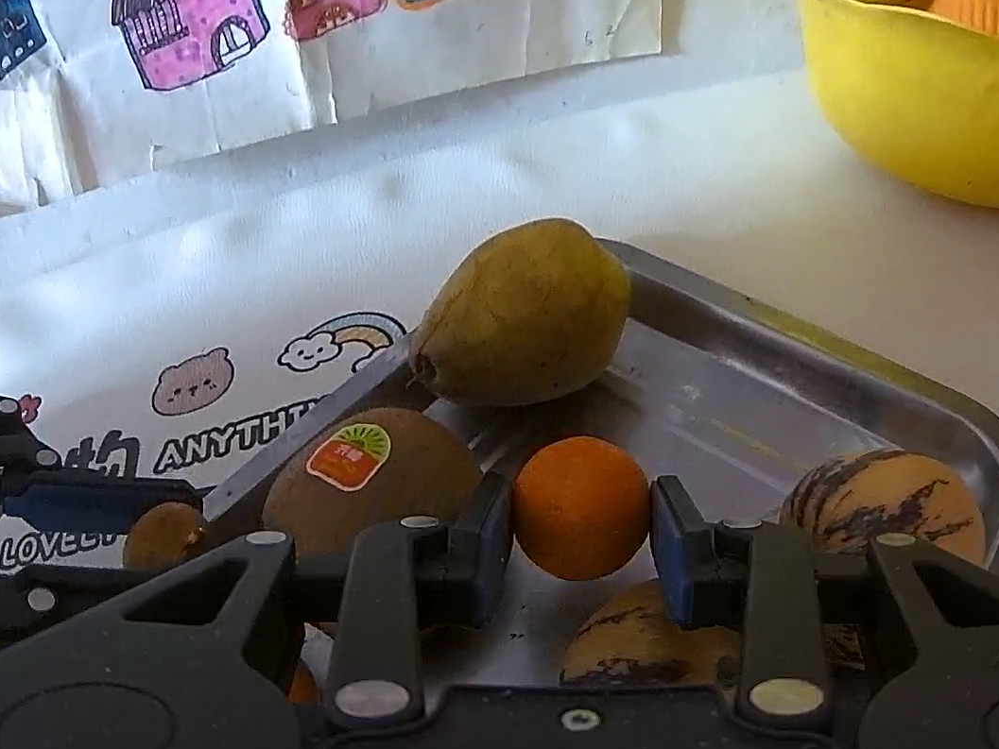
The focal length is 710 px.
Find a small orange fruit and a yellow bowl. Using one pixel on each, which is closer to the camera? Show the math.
Small orange fruit: pixel (580, 494), depth ≈ 13.9 cm
Yellow bowl: pixel (938, 102), depth ≈ 23.6 cm
Comparison: 13.9 < 23.6
Closer: small orange fruit
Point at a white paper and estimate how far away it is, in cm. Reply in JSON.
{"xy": [502, 8], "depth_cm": 32.2}
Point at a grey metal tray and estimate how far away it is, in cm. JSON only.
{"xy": [722, 392], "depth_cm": 23.0}
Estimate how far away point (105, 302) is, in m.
0.297
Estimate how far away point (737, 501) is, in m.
0.199
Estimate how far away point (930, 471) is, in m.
0.145
